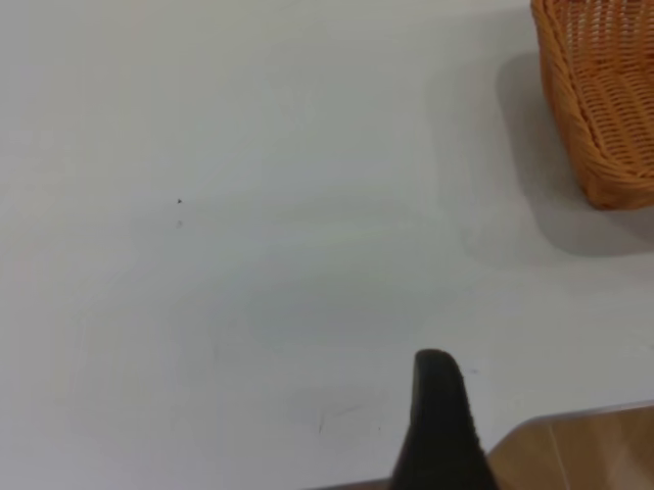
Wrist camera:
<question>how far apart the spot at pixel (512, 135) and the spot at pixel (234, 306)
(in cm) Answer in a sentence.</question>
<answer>The spot at pixel (512, 135) and the spot at pixel (234, 306) sit about 27.1 cm from each other.</answer>
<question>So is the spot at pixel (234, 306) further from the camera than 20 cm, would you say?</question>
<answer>Yep</answer>
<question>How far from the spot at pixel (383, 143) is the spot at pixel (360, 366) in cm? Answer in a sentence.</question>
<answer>Between the spot at pixel (360, 366) and the spot at pixel (383, 143), the distance is 19.6 cm.</answer>
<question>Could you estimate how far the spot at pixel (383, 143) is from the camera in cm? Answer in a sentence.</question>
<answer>Looking through the camera, the spot at pixel (383, 143) is about 52.7 cm away.</answer>
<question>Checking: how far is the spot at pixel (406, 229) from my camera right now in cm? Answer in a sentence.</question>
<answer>The range from the camera to the spot at pixel (406, 229) is 48.8 cm.</answer>
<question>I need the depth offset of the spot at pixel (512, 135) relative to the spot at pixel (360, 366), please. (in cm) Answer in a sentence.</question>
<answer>How much farther the spot at pixel (512, 135) is than the spot at pixel (360, 366) from the camera: 9.0 cm.</answer>
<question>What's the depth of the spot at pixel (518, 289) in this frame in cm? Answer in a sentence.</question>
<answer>The spot at pixel (518, 289) is at a depth of 46.2 cm.</answer>
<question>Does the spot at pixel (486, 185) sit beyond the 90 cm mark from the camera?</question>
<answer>Nope</answer>
